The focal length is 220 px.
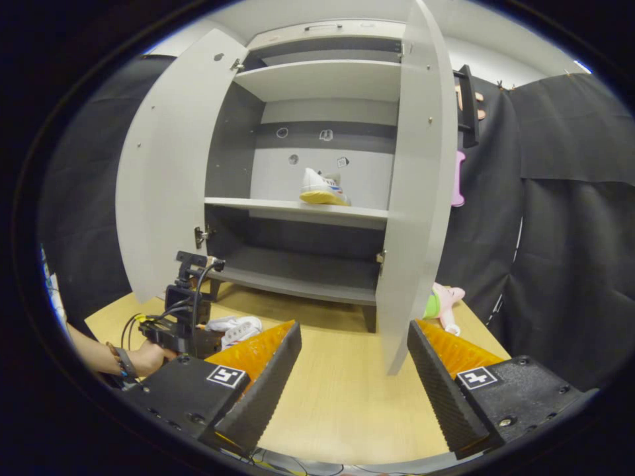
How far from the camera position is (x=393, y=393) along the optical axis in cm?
26.5

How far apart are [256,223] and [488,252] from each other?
1072mm

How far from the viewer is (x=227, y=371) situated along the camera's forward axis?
71 millimetres

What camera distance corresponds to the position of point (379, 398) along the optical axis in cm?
25.8

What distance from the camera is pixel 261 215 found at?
0.722 meters

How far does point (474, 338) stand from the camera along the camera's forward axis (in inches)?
17.24

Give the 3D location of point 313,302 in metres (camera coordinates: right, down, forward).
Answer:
(-0.015, 0.217, 0.604)

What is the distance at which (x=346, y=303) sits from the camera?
0.598m

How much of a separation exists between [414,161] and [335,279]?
37.5 cm

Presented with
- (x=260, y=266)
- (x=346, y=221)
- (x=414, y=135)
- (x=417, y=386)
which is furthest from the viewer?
(x=346, y=221)

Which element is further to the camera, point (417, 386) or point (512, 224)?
point (512, 224)

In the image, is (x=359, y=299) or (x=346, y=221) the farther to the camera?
(x=346, y=221)

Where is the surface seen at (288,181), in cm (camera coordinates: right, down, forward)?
(-10.5, -22.3, 71.4)

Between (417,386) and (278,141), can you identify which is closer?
(417,386)

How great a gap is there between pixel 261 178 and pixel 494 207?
1.056m

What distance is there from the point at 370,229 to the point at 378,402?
543 mm

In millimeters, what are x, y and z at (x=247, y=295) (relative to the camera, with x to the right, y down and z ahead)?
(-231, 202, 629)

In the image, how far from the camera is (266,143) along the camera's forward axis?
699 mm

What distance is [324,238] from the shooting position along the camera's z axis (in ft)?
2.271

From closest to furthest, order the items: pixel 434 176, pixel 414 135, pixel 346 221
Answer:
pixel 434 176, pixel 414 135, pixel 346 221

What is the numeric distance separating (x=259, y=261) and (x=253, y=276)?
10.4cm

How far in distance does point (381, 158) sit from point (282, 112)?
1.398ft

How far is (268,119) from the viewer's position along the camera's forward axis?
0.677 m
